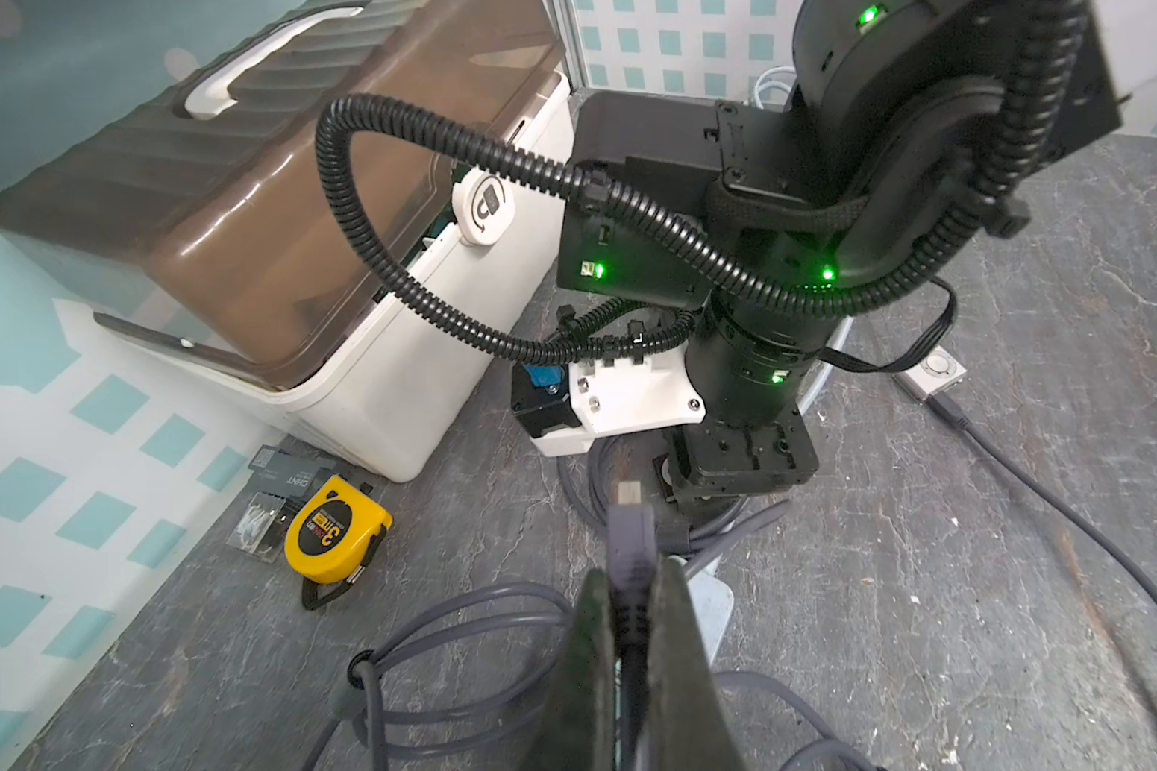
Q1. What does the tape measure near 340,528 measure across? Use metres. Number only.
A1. 0.057

